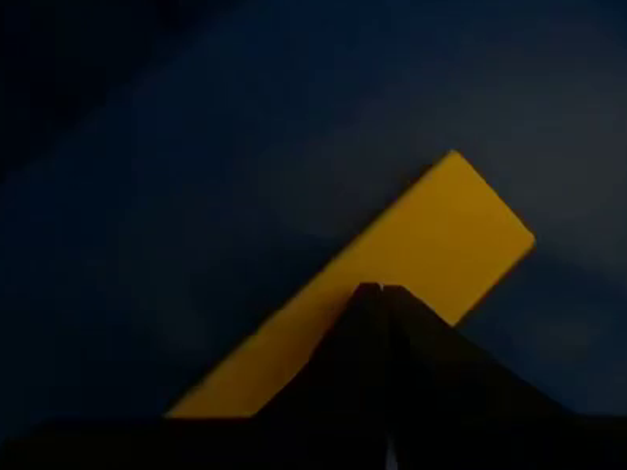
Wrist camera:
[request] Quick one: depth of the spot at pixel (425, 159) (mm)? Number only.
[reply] 128
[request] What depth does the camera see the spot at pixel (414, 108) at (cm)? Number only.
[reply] 12.8
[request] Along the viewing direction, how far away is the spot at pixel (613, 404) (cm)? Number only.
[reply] 12.5
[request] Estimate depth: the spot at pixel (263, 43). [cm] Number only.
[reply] 12.5
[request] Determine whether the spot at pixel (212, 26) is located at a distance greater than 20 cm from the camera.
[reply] No.
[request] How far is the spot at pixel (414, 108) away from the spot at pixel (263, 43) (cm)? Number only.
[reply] 4.1
